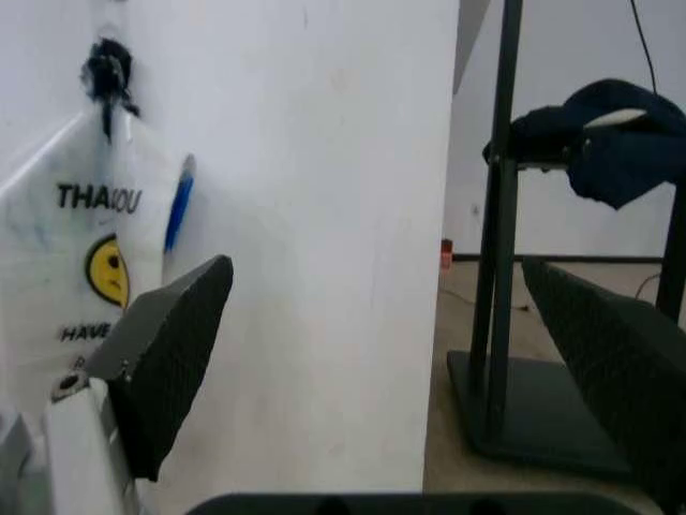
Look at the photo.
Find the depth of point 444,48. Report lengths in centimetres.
57.2 centimeters
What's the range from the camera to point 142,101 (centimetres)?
49.0 centimeters
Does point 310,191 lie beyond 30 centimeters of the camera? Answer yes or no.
Yes
